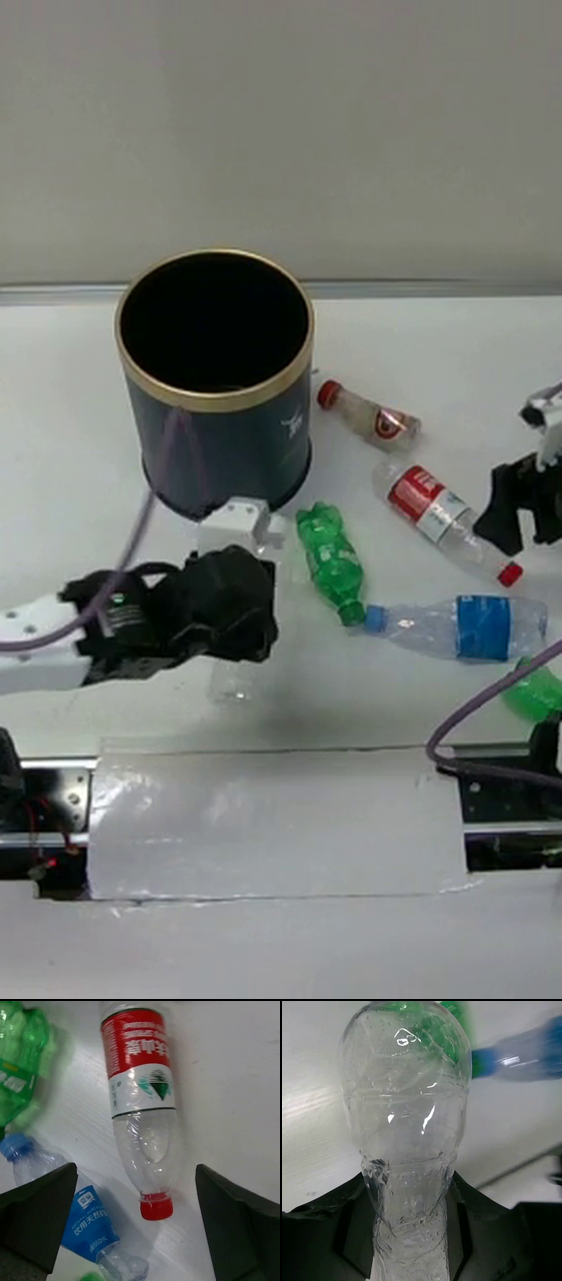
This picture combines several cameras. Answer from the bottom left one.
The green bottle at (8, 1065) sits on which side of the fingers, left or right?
left
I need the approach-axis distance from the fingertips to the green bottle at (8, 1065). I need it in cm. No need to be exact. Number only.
13
